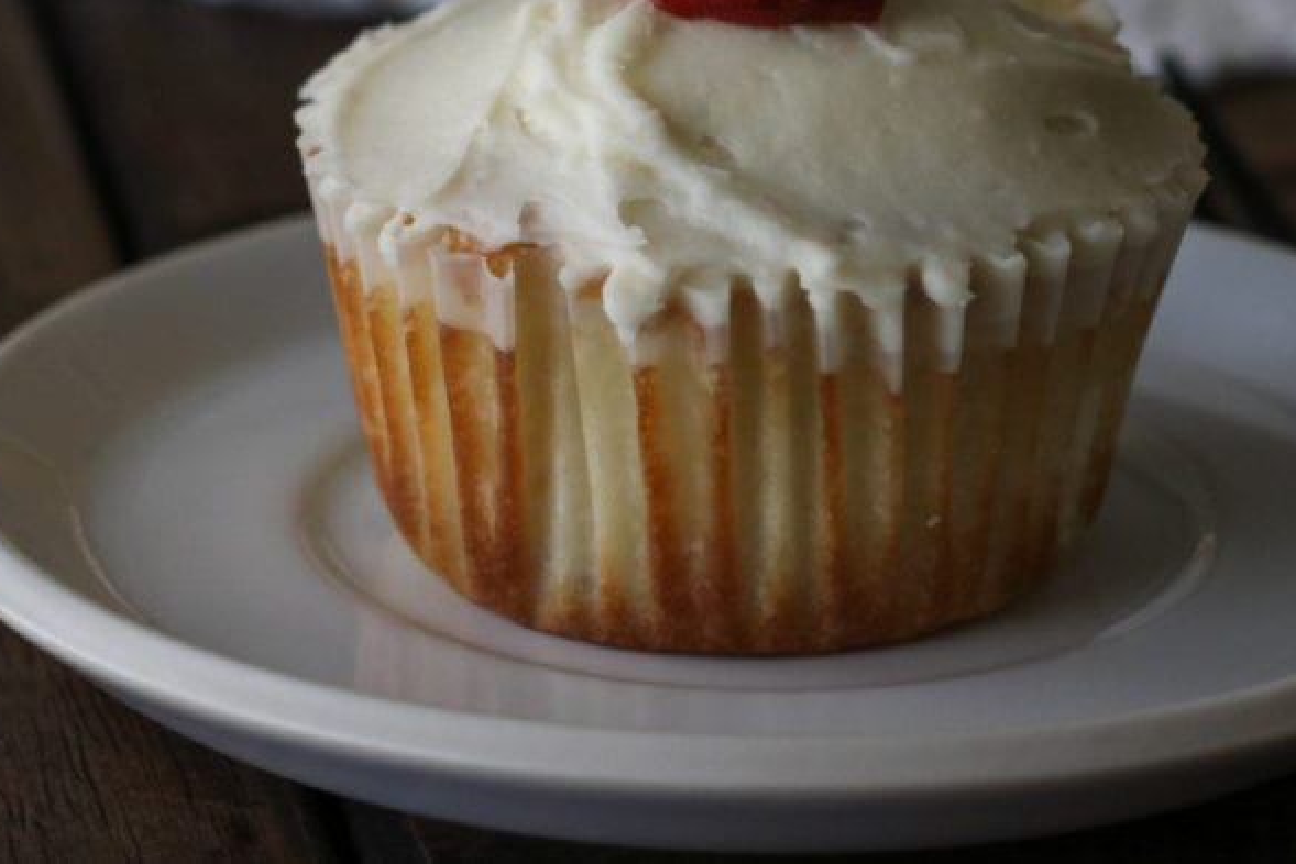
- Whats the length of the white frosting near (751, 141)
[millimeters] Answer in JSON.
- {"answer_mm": 72}
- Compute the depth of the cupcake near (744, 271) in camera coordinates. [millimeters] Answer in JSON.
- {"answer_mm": 370}
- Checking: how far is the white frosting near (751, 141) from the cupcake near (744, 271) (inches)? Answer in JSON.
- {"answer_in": 0.5}
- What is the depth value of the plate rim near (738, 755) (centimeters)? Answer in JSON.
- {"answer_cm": 33.1}
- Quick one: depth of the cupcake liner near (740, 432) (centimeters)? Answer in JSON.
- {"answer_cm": 38.1}
